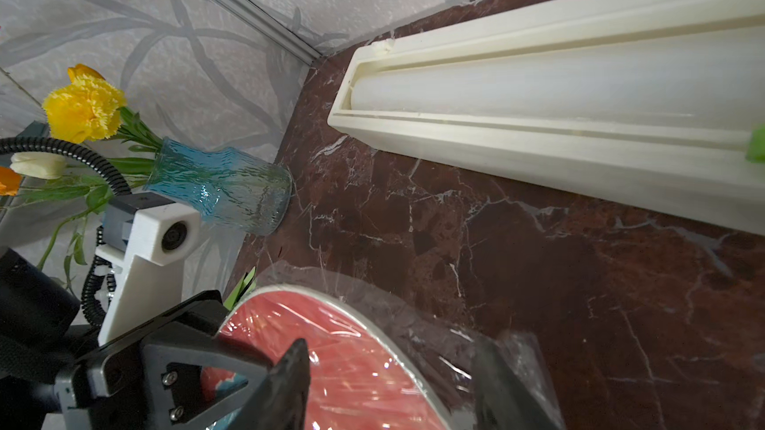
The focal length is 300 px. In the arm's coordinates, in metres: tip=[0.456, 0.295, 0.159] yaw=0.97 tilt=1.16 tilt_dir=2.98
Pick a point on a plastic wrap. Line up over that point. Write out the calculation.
Plastic wrap: at (390, 358)
Going straight down, the gripper lands at: (554, 358)
Error right in the picture ≈ -0.023 m
Error up in the picture ≈ -0.001 m
Picture right, in the arm's axes = (cos(yaw), sin(yaw)) = (cos(0.97), sin(0.97)) = (0.565, 0.825)
Picture up, in the arm's axes = (-sin(yaw), cos(yaw)) = (-0.825, 0.565)
Move = error right × picture right + error up × picture up = -0.023 × (0.565, 0.825) + (-0.001) × (-0.825, 0.565) = (-0.012, -0.020) m
Goal = tip + move = (0.456, 0.295) + (-0.012, -0.020) = (0.444, 0.275) m
Distance to move = √((-0.012)² + (-0.020)²) = 0.023 m
Lined up already (within 0.02 m)? 0.023 ≥ 0.02, so no
